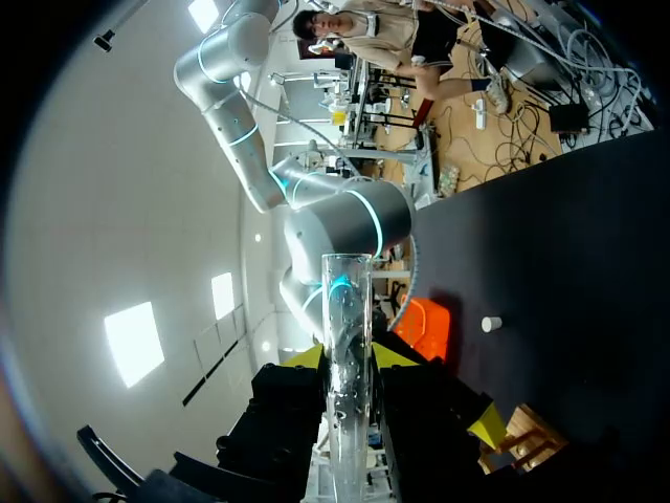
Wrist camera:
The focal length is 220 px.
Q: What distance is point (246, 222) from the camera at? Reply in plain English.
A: Relative to the camera, point (246, 222) sits at a depth of 3620 millimeters.
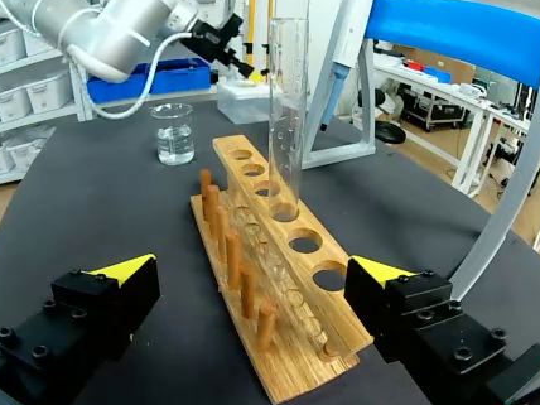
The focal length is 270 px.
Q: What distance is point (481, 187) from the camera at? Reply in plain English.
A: Relative to the camera, point (481, 187) sits at a depth of 1774 millimeters.
